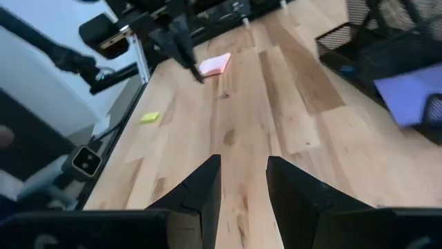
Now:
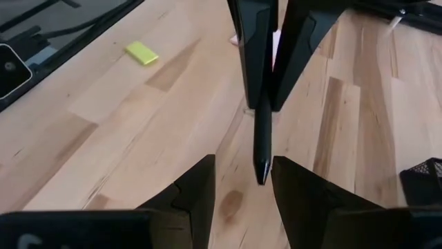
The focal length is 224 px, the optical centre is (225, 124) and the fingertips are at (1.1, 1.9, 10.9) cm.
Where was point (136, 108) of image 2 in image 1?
[159, 139]
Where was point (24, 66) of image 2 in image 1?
[96, 155]
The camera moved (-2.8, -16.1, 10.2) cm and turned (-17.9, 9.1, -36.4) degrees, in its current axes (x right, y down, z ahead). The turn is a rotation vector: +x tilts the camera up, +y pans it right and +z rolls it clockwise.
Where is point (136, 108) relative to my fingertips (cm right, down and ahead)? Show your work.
In image 1: (159, 139)
Lens distortion: small
With the camera's turn undone = (159, 139) rotated by (17.9, -9.1, 36.4) degrees = (143, 11)
Disparity in y = 11 - 108 = -97 px
Pixels from centre = 11 - 124 = -113 px
Depth = (focal length * move down - pixels from centre * move ahead) / disparity = (224 * (-16.1) - (-113) * 10.2) / (-97) = (-3606.4 - (-1152.6)) / (-97) = -2453.8 / (-97) = 25.3 cm
Right of the camera = (x - centre x) * depth / focal length = (136 - 225) * 25.3 / 224 = -10.1 cm
Down from the camera = (y - centre y) * depth / focal length = (108 - 124) * 25.3 / 224 = -1.8 cm
Offset = (right, down, depth) - fingertips = (-10.1, -1.8, 25.3) - (1.1, 1.9, 10.9) = (-11.2, -3.7, 14.4) cm
Would closing now pinch that exact spot? no
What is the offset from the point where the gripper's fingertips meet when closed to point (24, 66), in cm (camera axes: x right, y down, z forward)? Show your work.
In image 1: (96, 155)
Lens distortion: small
With the camera's turn undone = (96, 155) rotated by (17.9, -9.1, 36.4) degrees = (66, -23)
Disparity in y = -23 - 66 = -89 px
Pixels from centre = -23 - 124 = -147 px
Depth = (focal length * move down - pixels from centre * move ahead) / disparity = (224 * (-16.1) - (-147) * 10.2) / (-89) = (-3606.4 - (-1499.4)) / (-89) = -2107 / (-89) = 23.7 cm
Right of the camera ~ -21.6 cm
Down from the camera ~ -6.3 cm
Offset = (right, down, depth) - fingertips = (-21.6, -6.3, 23.7) - (1.1, 1.9, 10.9) = (-22.7, -8.2, 12.8) cm
Would closing now pinch that exact spot? no
